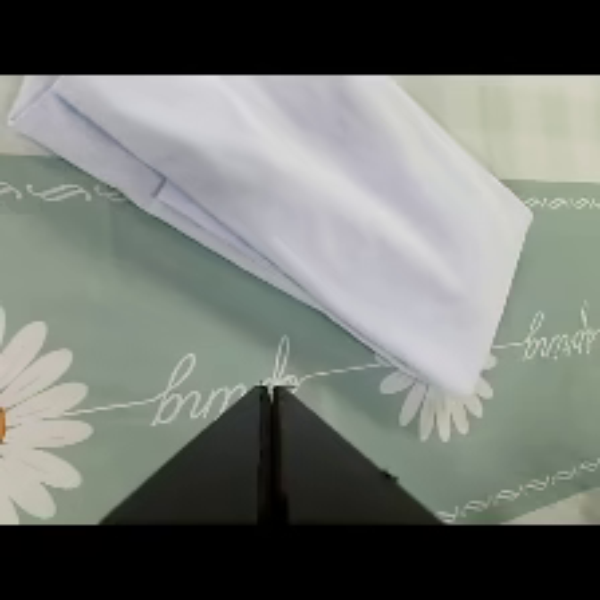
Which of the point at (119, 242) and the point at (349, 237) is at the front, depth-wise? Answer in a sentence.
Between the point at (119, 242) and the point at (349, 237), the one that comes first in depth is the point at (119, 242).

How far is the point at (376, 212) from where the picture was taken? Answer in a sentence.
The z-distance from the camera to the point at (376, 212) is 45.1cm.

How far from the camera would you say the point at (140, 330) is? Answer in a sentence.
Seen from the camera, the point at (140, 330) lies at a depth of 35.1cm.

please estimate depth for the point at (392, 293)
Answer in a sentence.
The distance from the camera to the point at (392, 293) is 45.1cm.

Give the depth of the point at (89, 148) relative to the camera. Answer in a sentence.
The range from the camera to the point at (89, 148) is 34.6cm.

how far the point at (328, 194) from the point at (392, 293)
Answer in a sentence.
A straight line from the point at (328, 194) to the point at (392, 293) would be 8.3cm long.

